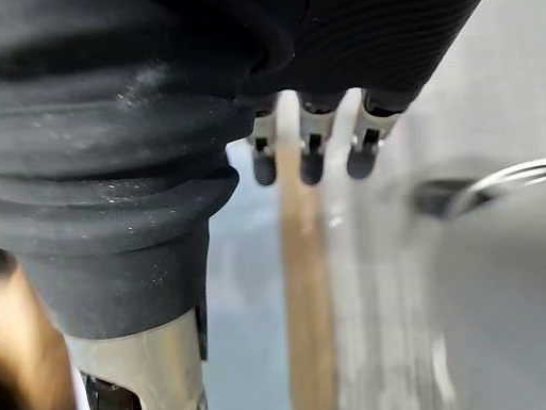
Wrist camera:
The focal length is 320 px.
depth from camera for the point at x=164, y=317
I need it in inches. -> 2.5 in.
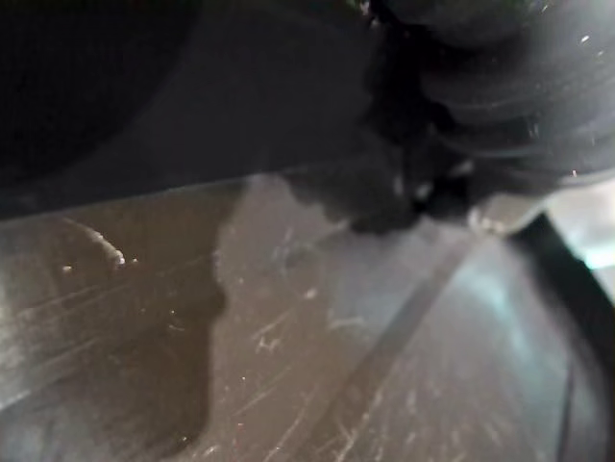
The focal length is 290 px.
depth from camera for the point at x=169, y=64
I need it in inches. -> 3.0 in.
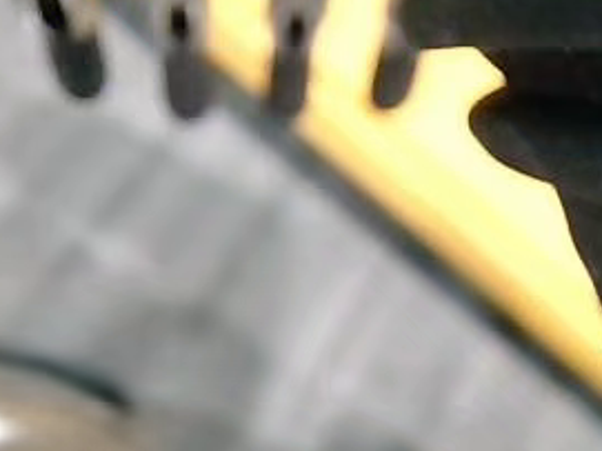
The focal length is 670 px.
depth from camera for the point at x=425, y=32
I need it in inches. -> 3.1 in.
